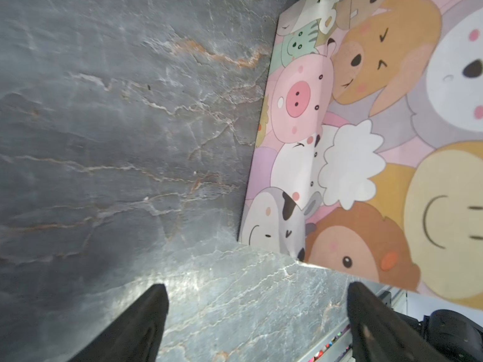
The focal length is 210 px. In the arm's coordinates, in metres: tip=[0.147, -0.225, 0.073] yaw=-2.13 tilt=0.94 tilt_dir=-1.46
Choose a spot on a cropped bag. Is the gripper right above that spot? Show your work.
Cropped bag: pixel (404, 137)
Where the gripper would land: (184, 264)
Gap right in the image ≈ 0.050 m
Gap up in the image ≈ 0.067 m
Image right, in the arm's axes = (cos(yaw), sin(yaw)) = (cos(-2.13), sin(-2.13)) = (-0.531, -0.848)
Image up, in the arm's axes = (-sin(yaw), cos(yaw)) = (0.848, -0.531)
Move = gap right × image right + gap up × image up = 0.050 × (-0.531, -0.848) + 0.067 × (0.848, -0.531) = (0.030, -0.078) m
Goal = tip + move = (0.147, -0.225) + (0.030, -0.078) = (0.177, -0.303) m
Distance to move = √(0.030² + (-0.078)²) = 0.084 m
Lined up (within 0.02 m)? 0.084 ≥ 0.02, so no
